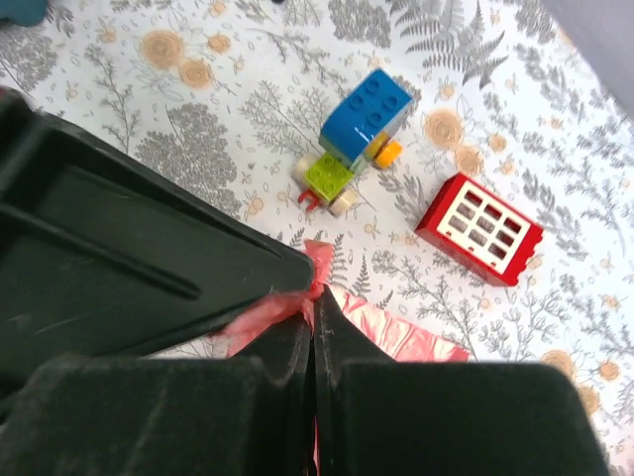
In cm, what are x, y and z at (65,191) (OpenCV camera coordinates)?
(-6.5, -1.3, 9.9)

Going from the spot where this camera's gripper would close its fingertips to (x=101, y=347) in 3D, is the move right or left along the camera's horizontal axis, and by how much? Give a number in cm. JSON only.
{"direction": "left", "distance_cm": 5.2}

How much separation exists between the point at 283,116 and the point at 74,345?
0.32m

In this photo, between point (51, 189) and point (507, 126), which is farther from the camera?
point (507, 126)

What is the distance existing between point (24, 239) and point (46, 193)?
0.040 ft

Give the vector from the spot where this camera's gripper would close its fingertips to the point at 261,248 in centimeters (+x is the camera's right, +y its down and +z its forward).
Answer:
(-1.5, -1.7, -3.5)

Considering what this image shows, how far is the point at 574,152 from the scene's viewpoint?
0.40m

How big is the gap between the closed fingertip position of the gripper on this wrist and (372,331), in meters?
0.23

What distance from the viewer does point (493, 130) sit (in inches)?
15.62

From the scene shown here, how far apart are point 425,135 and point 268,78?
0.17 m

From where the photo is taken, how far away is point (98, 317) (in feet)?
0.32

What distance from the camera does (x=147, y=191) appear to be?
0.10m

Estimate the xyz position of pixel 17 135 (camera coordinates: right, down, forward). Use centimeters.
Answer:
(-6.8, -2.4, 8.8)

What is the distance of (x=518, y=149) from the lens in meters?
0.40

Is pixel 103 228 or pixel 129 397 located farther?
pixel 103 228

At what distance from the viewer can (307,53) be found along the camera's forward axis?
0.39 m

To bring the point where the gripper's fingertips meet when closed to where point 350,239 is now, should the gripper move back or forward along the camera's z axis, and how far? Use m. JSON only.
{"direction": "forward", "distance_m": 0.224}

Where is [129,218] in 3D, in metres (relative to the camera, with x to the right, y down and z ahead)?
(-0.050, -0.006, 0.103)

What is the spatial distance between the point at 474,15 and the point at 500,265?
0.27m

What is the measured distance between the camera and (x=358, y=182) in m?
0.38

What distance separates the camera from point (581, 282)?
0.39 m

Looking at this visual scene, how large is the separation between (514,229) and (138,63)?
0.39m

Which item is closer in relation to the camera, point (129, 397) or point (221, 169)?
point (129, 397)

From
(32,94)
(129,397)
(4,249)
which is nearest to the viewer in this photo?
(129,397)

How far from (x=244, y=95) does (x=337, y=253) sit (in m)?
0.18

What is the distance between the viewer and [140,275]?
0.10m

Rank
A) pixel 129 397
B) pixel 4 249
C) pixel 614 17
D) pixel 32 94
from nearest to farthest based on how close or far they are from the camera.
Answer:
pixel 129 397
pixel 4 249
pixel 32 94
pixel 614 17
